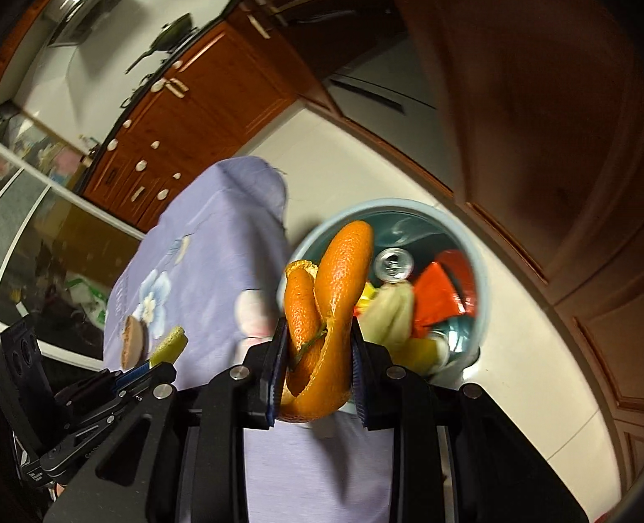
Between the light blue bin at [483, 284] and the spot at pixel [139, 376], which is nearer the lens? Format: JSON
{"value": "spot at pixel [139, 376]"}

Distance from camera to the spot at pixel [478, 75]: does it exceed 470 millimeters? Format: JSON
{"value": false}

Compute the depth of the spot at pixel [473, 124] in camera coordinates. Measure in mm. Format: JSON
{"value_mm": 301}

